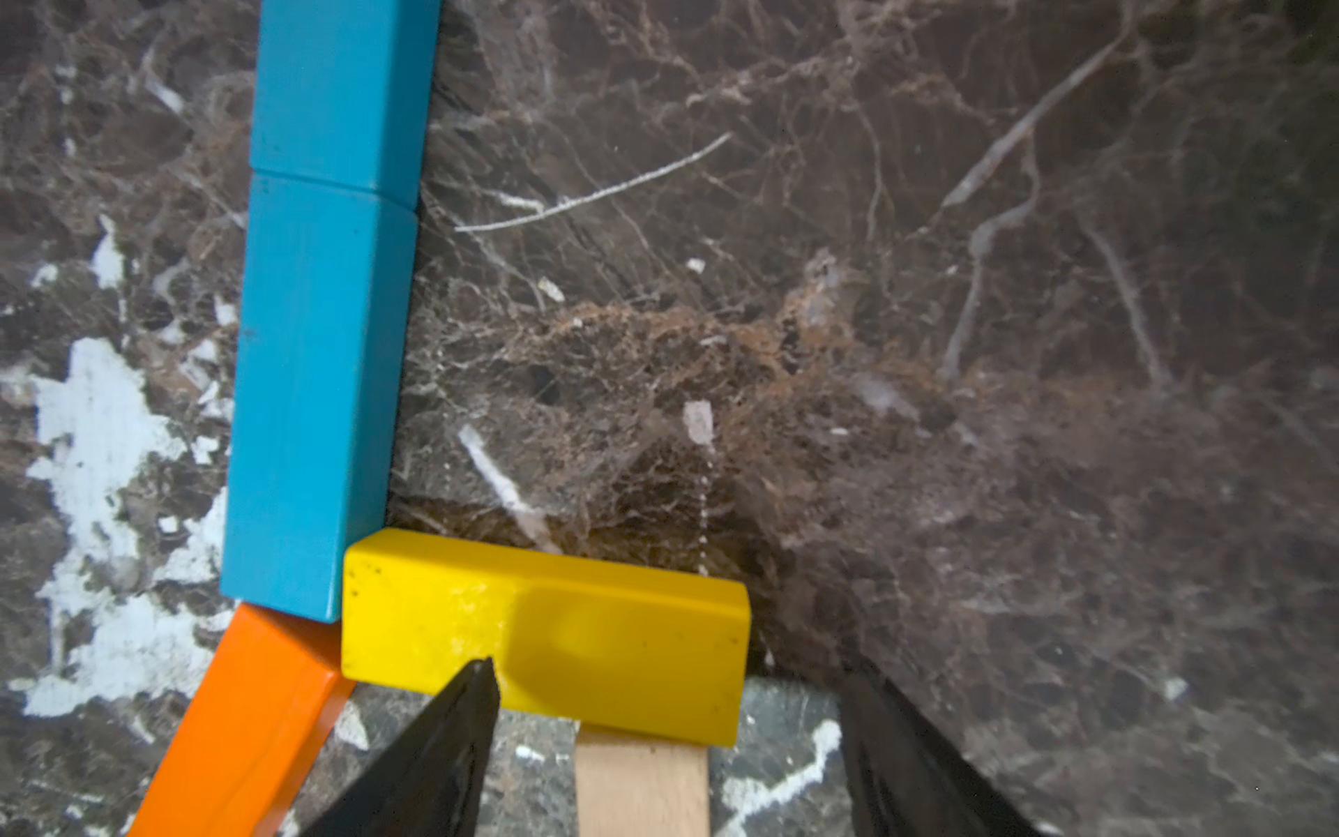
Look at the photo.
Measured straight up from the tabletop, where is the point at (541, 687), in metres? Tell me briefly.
The point at (541, 687) is 0.015 metres above the tabletop.
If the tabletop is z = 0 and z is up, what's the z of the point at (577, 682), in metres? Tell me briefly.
The point at (577, 682) is 0.015 metres above the tabletop.
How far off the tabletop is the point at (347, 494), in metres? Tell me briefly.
The point at (347, 494) is 0.015 metres above the tabletop.
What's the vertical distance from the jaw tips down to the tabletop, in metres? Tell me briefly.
The tool tip's height over the tabletop is 0.020 metres.
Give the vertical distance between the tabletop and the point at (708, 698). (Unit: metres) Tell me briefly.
The point at (708, 698) is 0.016 metres above the tabletop.
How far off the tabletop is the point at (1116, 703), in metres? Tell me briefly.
Measured up from the tabletop, the point at (1116, 703) is at 0.000 metres.
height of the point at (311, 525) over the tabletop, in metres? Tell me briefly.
Relative to the tabletop, the height of the point at (311, 525) is 0.016 metres.
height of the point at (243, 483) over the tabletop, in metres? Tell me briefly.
The point at (243, 483) is 0.016 metres above the tabletop.
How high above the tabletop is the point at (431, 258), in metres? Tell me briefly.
Relative to the tabletop, the height of the point at (431, 258) is 0.000 metres.
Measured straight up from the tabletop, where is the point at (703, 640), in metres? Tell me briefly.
Measured up from the tabletop, the point at (703, 640) is at 0.015 metres.
